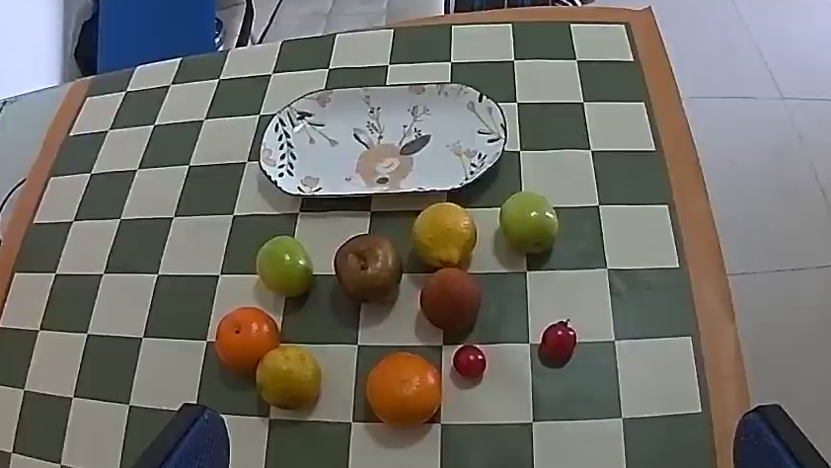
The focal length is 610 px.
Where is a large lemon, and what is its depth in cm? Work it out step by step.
Location: (443, 234)
Endpoints: (444, 201), (444, 266)
Size in the image = 266 − 201 = 65 px
Real size ≈ 6.0 cm
Distance from the camera = focal length × real size ÷ size in the image = 610 × 6.0 ÷ 65 = 56.3 cm
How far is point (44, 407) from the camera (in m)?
0.52
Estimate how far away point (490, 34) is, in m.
0.79
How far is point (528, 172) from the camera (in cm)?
65.9
